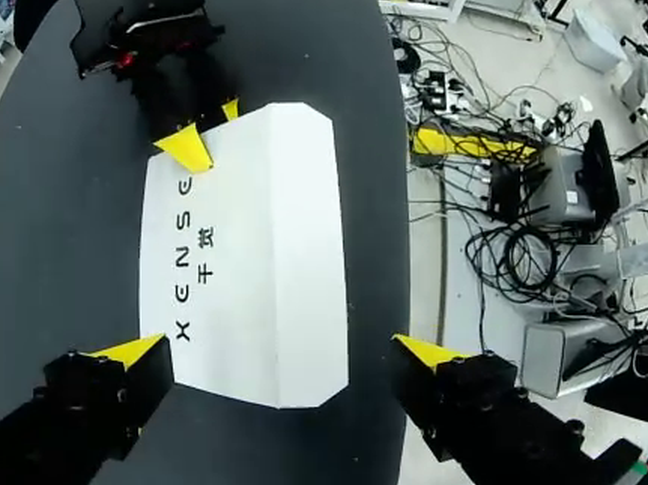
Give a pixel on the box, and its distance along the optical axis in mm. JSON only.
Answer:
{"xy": [257, 257], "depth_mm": 175}

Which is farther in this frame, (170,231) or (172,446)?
(172,446)

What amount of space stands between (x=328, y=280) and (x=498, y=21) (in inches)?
75.54

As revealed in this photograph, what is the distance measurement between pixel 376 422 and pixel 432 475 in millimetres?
1045

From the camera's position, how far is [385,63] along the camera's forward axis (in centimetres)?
31.0

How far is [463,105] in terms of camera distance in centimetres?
110.6

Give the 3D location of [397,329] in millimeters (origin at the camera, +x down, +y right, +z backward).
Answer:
(76, 65, -265)

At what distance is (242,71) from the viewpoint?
0.306 m

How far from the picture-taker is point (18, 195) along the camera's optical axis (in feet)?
0.922

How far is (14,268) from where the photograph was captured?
0.265 meters

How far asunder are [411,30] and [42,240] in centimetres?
155.9

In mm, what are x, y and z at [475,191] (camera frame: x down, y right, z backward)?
(-164, 515, -976)

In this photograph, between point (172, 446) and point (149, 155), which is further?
point (149, 155)

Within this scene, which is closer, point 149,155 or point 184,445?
point 184,445

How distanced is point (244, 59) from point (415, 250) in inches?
32.53

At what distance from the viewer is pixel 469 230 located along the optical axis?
956mm

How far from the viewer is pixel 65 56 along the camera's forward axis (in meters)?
0.322

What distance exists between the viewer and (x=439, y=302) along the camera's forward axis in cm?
96.9
